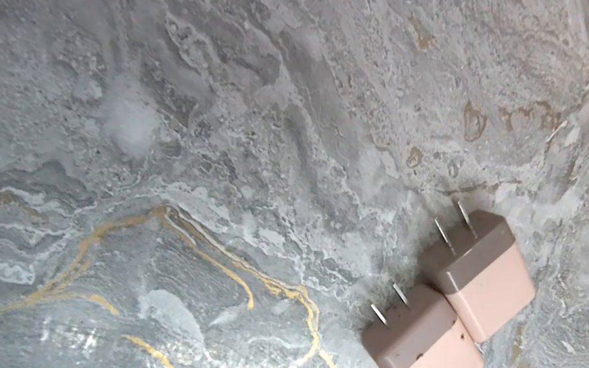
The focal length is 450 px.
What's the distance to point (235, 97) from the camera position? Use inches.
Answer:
7.5 inches
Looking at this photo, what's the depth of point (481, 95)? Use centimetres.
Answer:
20.6 centimetres
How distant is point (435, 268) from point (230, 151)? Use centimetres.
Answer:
9.6 centimetres
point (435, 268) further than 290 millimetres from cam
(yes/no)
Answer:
no
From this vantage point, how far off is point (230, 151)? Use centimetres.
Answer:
19.2 centimetres
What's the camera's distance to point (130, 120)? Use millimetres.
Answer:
186 millimetres
